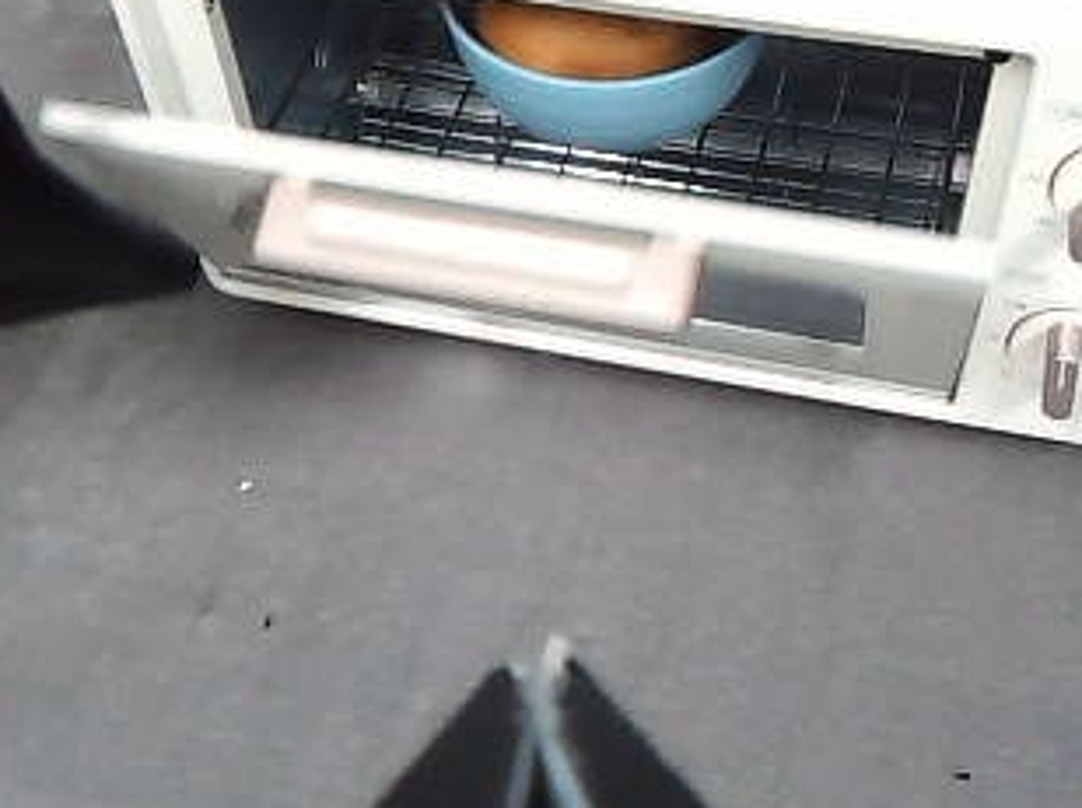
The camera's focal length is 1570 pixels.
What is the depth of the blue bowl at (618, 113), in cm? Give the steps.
Actual size ≈ 9.0 cm
Opposite edges: (467, 68), (731, 98)
Size in pixels = √((731 − 467)² + (98 − 68)²) = 266 px
Distance from the camera = focal length × actual size / size in pixels = 1570 × 9.0 / 266 = 53.1 cm
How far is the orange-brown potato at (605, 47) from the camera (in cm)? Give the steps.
Actual size ≈ 7.6 cm
Opposite edges: (476, 31), (702, 59)
Size in pixels = √((702 − 476)² + (59 − 31)²) = 228 px
Distance from the camera = focal length × actual size / size in pixels = 1570 × 7.6 / 228 = 52.3 cm
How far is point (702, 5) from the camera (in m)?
0.46
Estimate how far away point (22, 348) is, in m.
0.65
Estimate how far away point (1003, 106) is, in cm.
46.6
